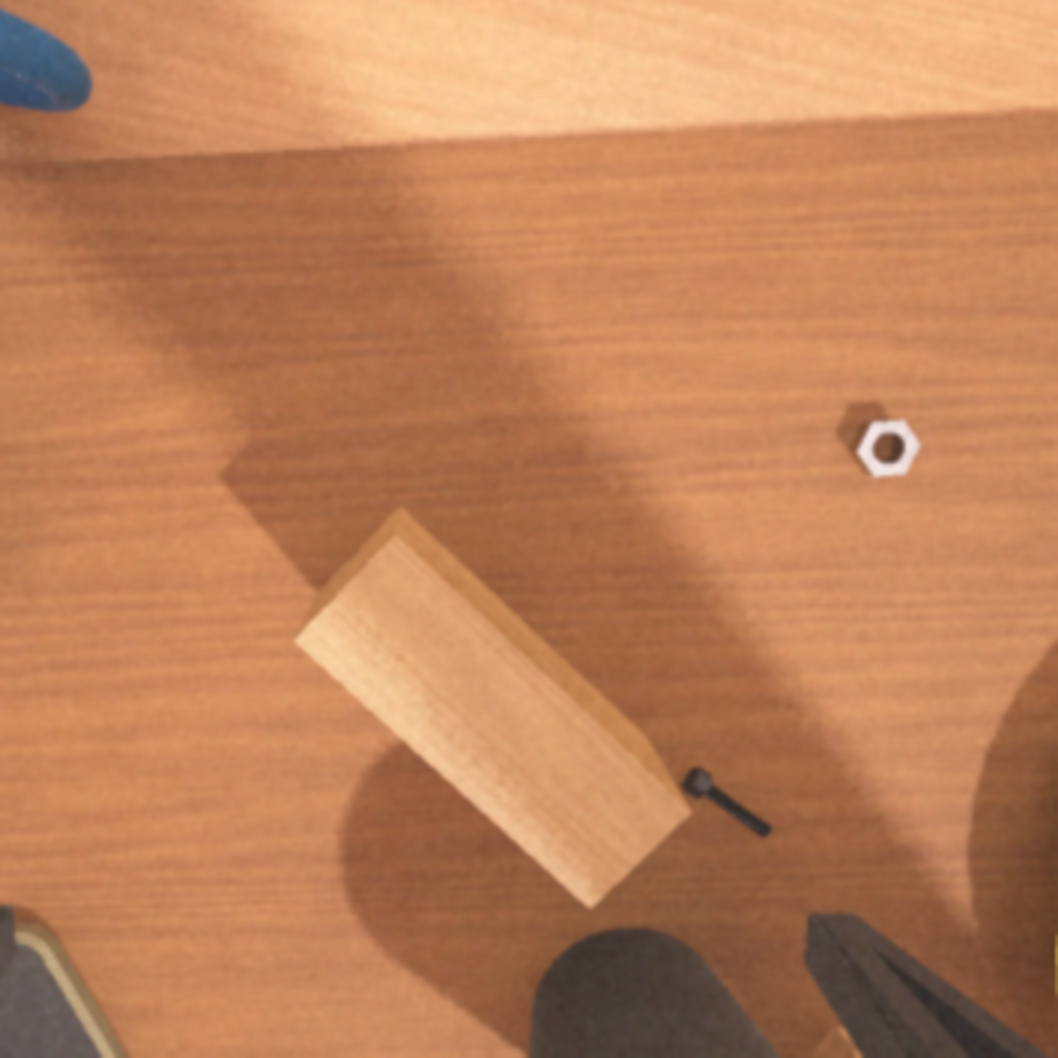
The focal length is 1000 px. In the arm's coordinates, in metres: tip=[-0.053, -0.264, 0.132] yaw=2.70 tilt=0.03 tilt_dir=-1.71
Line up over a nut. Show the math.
Nut: at (898, 452)
Spot straight below the gripper: (418, 631)
Gap right in the picture ≈ 0.118 m
Gap up in the picture ≈ 0.036 m
Picture right, in the arm's axes = (cos(yaw), sin(yaw)) = (cos(2.70), sin(2.70)) = (-0.904, 0.427)
Picture up, in the arm's axes = (-sin(yaw), cos(yaw)) = (-0.427, -0.904)
Move = gap right × picture right + gap up × picture up = 0.118 × (-0.904, 0.427) + 0.036 × (-0.427, -0.904) = (-0.122, 0.018) m
Target = tip + move = (-0.053, -0.264) + (-0.122, 0.018) = (-0.175, -0.246) m
Length of the move = √((-0.122)² + 0.018²) = 0.123 m
Lined up before moving (within 0.02 m)? 0.123 ≥ 0.02, so no
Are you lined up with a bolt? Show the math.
Bolt: at (703, 784)
Spot straight below the gripper: (418, 631)
Gap right in the picture ≈ 0.073 m
Gap up in the picture ≈ -0.049 m
Picture right, in the arm's axes = (cos(yaw), sin(yaw)) = (cos(2.70), sin(2.70)) = (-0.904, 0.427)
Picture up, in the arm's axes = (-sin(yaw), cos(yaw)) = (-0.427, -0.904)
Move = gap right × picture right + gap up × picture up = 0.073 × (-0.904, 0.427) + (-0.049) × (-0.427, -0.904) = (-0.045, 0.075) m
Target = tip + move = (-0.053, -0.264) + (-0.045, 0.075) = (-0.098, -0.189) m
Length of the move = √((-0.045)² + 0.075²) = 0.087 m
Lined up (within 0.02 m)? 0.087 ≥ 0.02, so no
